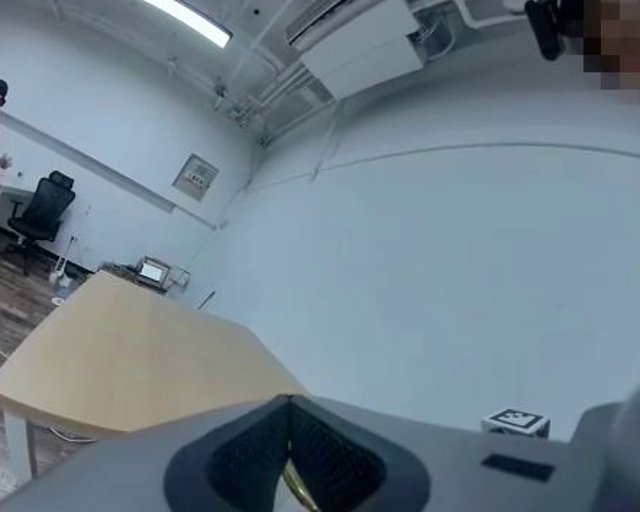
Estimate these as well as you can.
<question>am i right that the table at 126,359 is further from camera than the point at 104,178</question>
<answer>nope</answer>
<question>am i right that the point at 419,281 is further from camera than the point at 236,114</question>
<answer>nope</answer>
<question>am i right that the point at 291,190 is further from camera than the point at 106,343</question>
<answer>yep</answer>
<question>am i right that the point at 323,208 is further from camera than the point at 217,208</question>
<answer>nope</answer>
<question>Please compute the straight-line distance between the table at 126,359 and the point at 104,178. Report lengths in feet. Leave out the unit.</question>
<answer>10</answer>
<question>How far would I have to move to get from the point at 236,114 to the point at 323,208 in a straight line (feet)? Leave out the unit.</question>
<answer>8</answer>
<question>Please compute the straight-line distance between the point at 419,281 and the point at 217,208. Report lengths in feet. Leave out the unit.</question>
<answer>9</answer>
